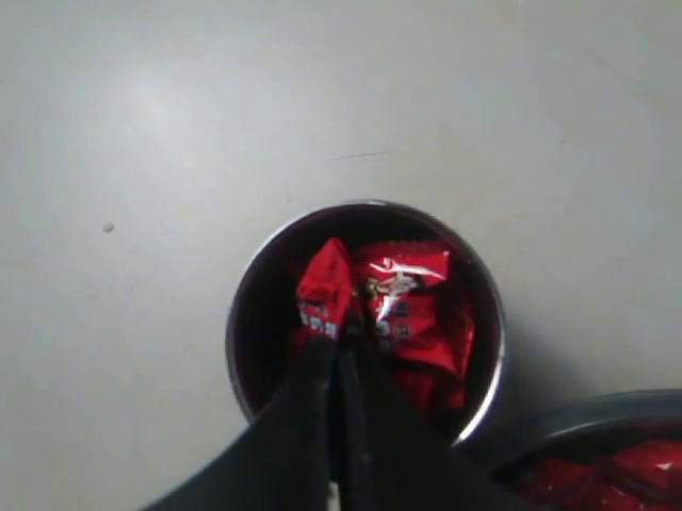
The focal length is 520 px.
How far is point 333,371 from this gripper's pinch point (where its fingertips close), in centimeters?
2.4

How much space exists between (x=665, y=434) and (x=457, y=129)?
12.6 centimetres

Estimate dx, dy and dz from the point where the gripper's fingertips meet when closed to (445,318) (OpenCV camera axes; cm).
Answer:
(2.6, -1.1, 0.6)

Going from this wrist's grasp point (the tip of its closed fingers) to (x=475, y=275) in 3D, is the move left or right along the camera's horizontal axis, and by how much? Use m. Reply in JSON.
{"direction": "right", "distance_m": 0.033}

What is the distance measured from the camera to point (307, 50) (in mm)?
234

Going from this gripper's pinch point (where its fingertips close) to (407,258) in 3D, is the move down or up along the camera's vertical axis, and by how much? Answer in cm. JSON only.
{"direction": "up", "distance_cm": 2.6}

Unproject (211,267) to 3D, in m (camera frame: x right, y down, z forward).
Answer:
(-0.052, 0.014, 0.216)

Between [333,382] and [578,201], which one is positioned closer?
[333,382]

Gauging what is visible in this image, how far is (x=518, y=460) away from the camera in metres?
0.15

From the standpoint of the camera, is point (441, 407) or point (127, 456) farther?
point (127, 456)

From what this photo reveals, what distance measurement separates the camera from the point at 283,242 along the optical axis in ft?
0.44

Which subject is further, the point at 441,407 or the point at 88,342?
the point at 88,342

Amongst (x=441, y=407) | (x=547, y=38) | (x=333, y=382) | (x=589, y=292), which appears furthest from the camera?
(x=547, y=38)

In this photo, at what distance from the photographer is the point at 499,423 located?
0.601ft

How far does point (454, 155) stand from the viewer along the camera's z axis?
21.0cm

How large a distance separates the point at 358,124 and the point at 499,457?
0.446ft

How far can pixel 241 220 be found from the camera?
21.9cm

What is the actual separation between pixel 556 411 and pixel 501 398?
0.123ft

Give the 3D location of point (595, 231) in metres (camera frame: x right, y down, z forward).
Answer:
(0.094, -0.001, 0.194)

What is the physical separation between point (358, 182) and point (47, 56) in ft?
0.56

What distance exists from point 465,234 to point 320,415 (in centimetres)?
13.3

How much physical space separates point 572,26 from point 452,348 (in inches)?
6.31

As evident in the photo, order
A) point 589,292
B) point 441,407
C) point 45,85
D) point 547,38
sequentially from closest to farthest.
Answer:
point 441,407 → point 589,292 → point 547,38 → point 45,85

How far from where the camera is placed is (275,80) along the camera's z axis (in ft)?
0.77

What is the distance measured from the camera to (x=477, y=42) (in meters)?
0.22

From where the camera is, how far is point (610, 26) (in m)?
0.21

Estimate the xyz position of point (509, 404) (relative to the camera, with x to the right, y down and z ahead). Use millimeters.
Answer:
(60, 60, 184)
